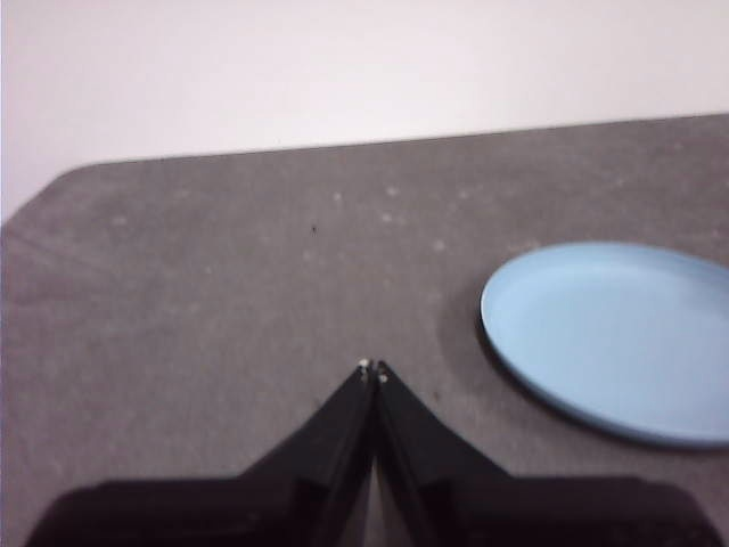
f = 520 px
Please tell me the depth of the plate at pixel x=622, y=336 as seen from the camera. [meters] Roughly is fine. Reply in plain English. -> The distance from the camera to the plate at pixel x=622, y=336 is 0.35m.
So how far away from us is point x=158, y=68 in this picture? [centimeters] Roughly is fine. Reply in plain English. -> The distance from the camera to point x=158, y=68 is 69cm.
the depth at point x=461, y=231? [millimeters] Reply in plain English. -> Point x=461, y=231 is at a depth of 507mm.
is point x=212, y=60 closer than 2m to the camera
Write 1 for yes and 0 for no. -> 1
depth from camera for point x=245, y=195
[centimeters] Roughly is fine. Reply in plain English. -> Looking through the camera, point x=245, y=195 is about 61cm away.
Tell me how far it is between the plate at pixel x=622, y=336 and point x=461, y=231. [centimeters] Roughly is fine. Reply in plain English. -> Point x=461, y=231 lies at a distance from the plate at pixel x=622, y=336 of about 19cm.
